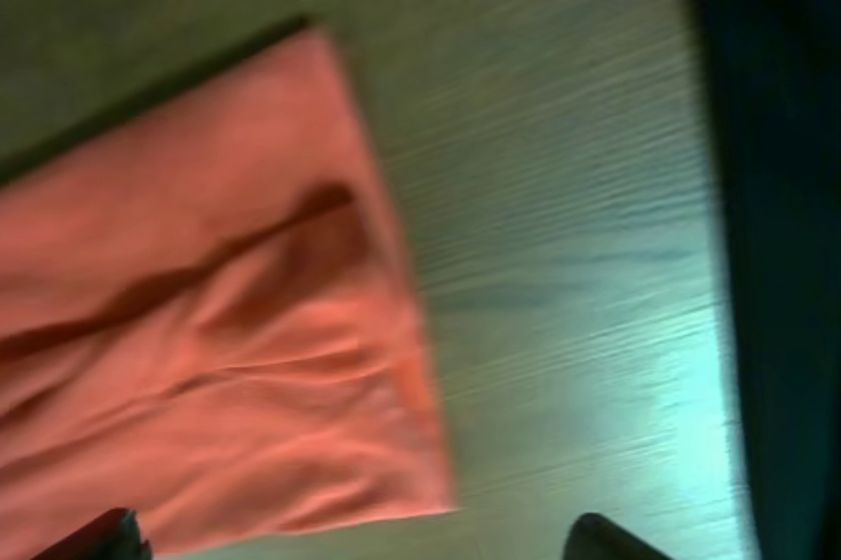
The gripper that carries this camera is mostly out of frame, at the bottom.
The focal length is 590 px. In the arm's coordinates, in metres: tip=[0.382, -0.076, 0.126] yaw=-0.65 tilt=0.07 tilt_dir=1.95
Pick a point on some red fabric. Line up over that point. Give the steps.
Red fabric: pixel (129, 342)
Going straight down, the gripper lands at: (378, 282)
Gap right in the image ≈ -0.096 m
Gap up in the image ≈ -0.025 m
Image right, in the arm's axes = (cos(yaw), sin(yaw)) = (cos(-0.65), sin(-0.65)) = (0.796, -0.605)
Image up, in the arm's axes = (-sin(yaw), cos(yaw)) = (0.605, 0.796)
Move = gap right * image right + gap up * image up = -0.096 * (0.796, -0.605) + (-0.025) * (0.605, 0.796) = (-0.092, 0.038) m
New position = tip + move = (0.382, -0.076) + (-0.092, 0.038) = (0.290, -0.038) m
Distance to move = sqrt((-0.092)^2 + 0.038^2) = 0.100 m
Lined up already (within 0.02 m)? 0.100 >= 0.02, so no
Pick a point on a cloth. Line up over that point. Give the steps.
Cloth: pixel (823, 66)
Going straight down, the gripper lands at: (378, 282)
Gap right in the image ≈ 0.134 m
Gap up in the image ≈ 0.074 m
Image right, in the arm's axes = (cos(yaw), sin(yaw)) = (cos(-0.65), sin(-0.65)) = (0.796, -0.605)
Image up, in the arm's axes = (-sin(yaw), cos(yaw)) = (0.605, 0.796)
Move = gap right * image right + gap up * image up = 0.134 * (0.796, -0.605) + 0.074 * (0.605, 0.796) = (0.151, -0.022) m
New position = tip + move = (0.382, -0.076) + (0.151, -0.022) = (0.533, -0.098) m
Distance to move = sqrt(0.151^2 + (-0.022)^2) = 0.153 m
Lined up already (within 0.02 m)? 0.153 >= 0.02, so no
